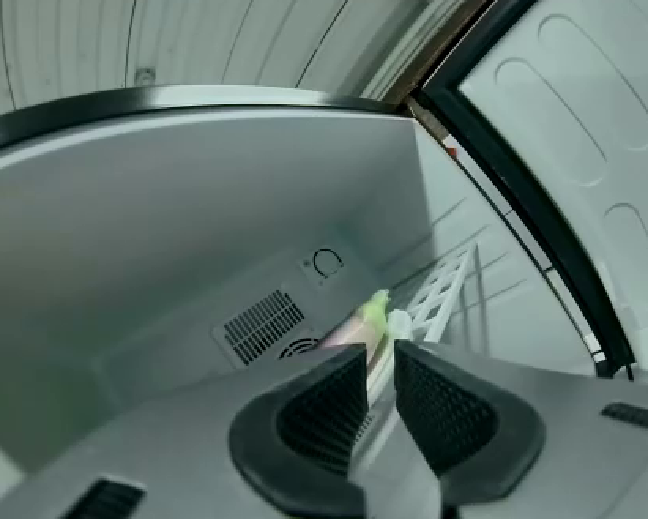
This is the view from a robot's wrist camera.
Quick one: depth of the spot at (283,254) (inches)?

11.8 in.

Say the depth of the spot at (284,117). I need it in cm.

11.9 cm.

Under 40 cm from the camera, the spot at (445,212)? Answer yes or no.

Yes.

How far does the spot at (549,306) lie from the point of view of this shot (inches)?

7.9 in.

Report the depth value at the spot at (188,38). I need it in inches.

43.8 in.

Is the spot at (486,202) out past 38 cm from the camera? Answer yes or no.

No.

